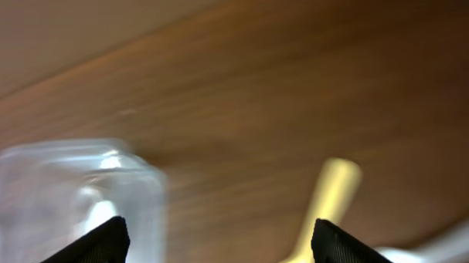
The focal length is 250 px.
### left or right of the jaws: the yellow spoon at (x=338, y=185)
Answer in JSON.
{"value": "right"}

### I need the distance from the fingertips to the container at (x=62, y=184). Use meters. Answer in JSON.
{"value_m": 0.279}

### How far does the hand have to reach forward to get level with the yellow spoon at (x=338, y=185) in meters? Answer in JSON.
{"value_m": 0.133}

